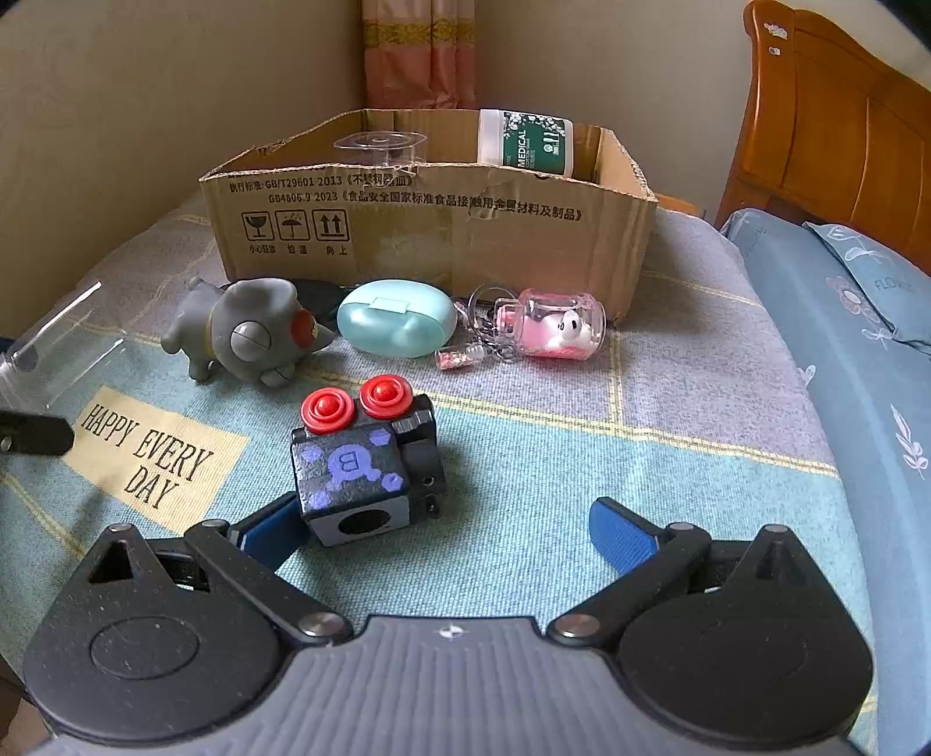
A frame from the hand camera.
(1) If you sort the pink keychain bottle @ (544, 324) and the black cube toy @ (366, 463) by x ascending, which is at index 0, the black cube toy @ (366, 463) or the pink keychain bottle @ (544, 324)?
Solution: The black cube toy.
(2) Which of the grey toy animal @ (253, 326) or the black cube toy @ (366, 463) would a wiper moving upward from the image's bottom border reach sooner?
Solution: The black cube toy.
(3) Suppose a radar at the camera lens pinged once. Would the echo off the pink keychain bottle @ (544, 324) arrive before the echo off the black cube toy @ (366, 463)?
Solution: No.
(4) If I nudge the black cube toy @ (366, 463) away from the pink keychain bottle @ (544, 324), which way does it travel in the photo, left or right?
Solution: Left.
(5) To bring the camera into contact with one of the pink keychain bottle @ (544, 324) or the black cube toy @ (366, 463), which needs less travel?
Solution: The black cube toy.
